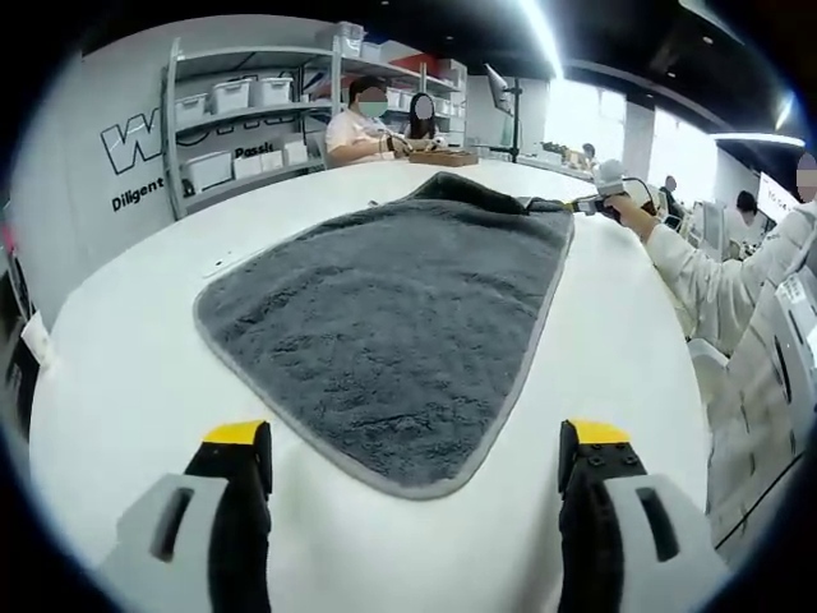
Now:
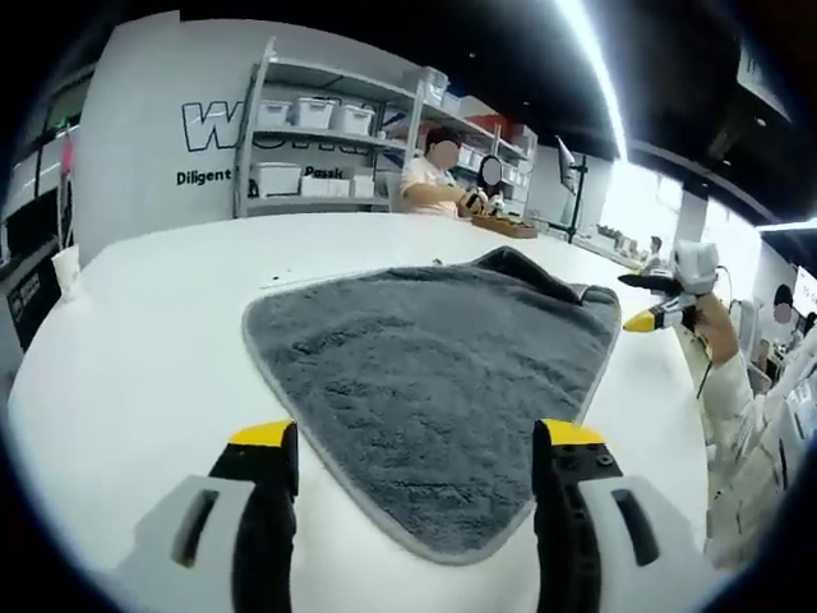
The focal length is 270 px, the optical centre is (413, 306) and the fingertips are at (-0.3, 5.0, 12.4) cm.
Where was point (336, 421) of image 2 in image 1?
[287, 378]
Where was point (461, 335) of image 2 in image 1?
[400, 266]
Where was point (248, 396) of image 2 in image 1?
[208, 381]
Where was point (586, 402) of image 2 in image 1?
[544, 308]
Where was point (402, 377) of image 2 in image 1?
[345, 320]
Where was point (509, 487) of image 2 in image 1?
[471, 406]
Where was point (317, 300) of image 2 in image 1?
[257, 271]
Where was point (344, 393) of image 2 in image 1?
[291, 350]
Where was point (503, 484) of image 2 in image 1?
[463, 405]
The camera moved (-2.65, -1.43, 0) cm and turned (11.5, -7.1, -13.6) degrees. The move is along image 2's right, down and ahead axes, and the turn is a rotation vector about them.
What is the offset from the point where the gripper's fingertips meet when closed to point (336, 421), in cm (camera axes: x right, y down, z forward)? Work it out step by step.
In image 1: (287, 378)
Lens distortion: too large to triangulate
Depth by eye ~ 16.1 cm
Right of the camera ~ -5.1 cm
Down from the camera ~ 7.6 cm
Offset = (right, down, depth) - fingertips = (-5.1, 7.6, 16.1) - (-0.3, 5.0, 12.4) = (-4.8, 2.6, 3.7) cm
Would closing now pinch that exact spot? no
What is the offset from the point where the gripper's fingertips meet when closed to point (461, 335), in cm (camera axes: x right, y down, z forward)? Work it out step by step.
In image 1: (400, 266)
Lens distortion: small
With the camera's turn undone = (400, 266) rotated by (-11.5, 7.1, 13.6) degrees = (437, 322)
Parallax in x = 437 - 461 = -24 px
Pixels from centre = 437 - 413 = 24 px
Depth = (focal length * move right - pixels from centre * move ahead) / parallax = (270 * (-2.65) - 24 * 0) / (-24) = (-715.5 - 0) / (-24) = -715.5 / (-24) = 29.8 cm
Right of the camera = (x - centre x) * depth / focal length = (461 - 413) * 29.8 / 270 = 5.3 cm
Down from the camera = (y - centre y) * depth / focal length = (335 - 306) * 29.8 / 270 = 3.2 cm
Offset = (right, down, depth) - fingertips = (5.3, 3.2, 29.8) - (-0.3, 5.0, 12.4) = (5.6, -1.8, 17.4) cm
Would closing now pinch that exact spot? no
